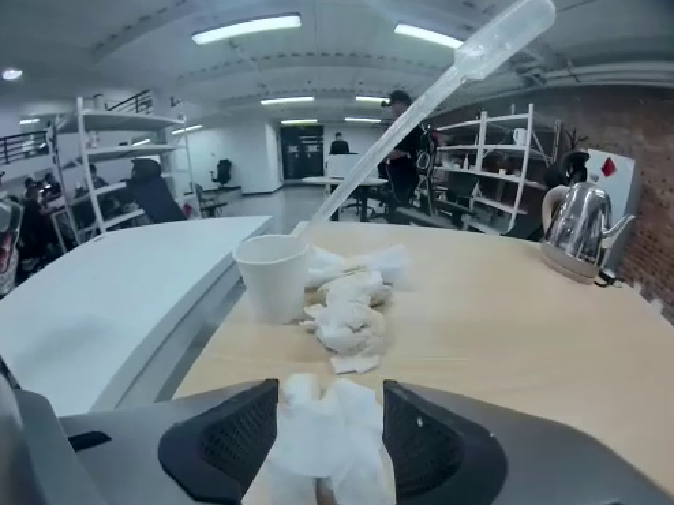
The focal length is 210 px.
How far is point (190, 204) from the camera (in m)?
3.34
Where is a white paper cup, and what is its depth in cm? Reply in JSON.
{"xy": [283, 279], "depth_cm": 17.5}
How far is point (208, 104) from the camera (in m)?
3.73
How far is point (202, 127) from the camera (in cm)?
478.7
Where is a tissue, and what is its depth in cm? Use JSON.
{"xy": [329, 437], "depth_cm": 10.7}
